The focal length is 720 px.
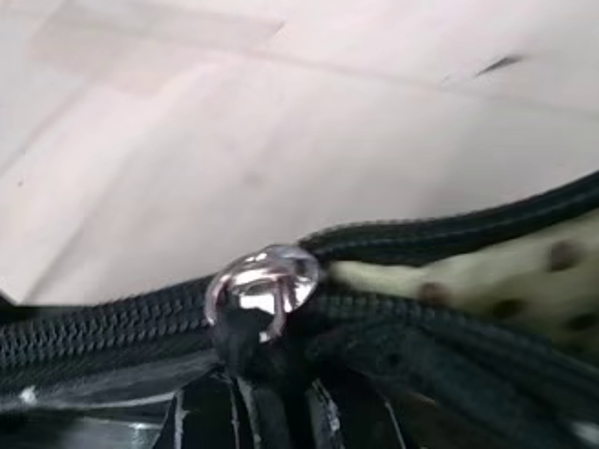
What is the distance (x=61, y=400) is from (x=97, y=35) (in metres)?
0.340

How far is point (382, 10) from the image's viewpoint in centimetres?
30.7

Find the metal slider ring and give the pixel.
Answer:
(256, 283)

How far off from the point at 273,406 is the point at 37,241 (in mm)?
259

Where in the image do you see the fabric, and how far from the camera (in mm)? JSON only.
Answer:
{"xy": [46, 376], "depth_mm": 107}

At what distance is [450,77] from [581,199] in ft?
0.634

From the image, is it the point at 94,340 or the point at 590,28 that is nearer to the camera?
the point at 94,340

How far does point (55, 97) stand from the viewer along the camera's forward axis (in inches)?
15.28

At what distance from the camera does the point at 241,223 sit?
26.7 centimetres

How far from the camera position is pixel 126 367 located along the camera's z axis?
95 millimetres

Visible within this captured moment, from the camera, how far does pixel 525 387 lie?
3.19 inches

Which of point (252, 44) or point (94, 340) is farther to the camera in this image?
point (252, 44)

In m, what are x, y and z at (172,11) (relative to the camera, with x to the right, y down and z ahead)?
(-0.067, -0.111, 0.385)

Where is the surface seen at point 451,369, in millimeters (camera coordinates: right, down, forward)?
(17, 16, 81)

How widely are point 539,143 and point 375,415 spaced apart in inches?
6.94

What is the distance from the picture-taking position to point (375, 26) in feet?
0.993

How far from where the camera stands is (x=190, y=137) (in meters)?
0.311

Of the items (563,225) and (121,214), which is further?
(121,214)

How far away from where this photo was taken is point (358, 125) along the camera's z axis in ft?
0.897
